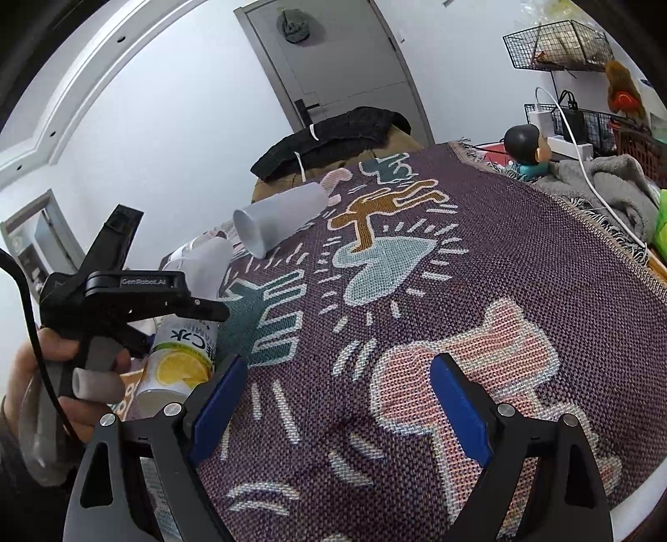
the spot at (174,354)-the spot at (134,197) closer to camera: the spot at (174,354)
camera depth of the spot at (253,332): 235 mm
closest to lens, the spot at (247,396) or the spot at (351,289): the spot at (247,396)
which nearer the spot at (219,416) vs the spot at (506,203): the spot at (219,416)
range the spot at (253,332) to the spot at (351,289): 101 mm
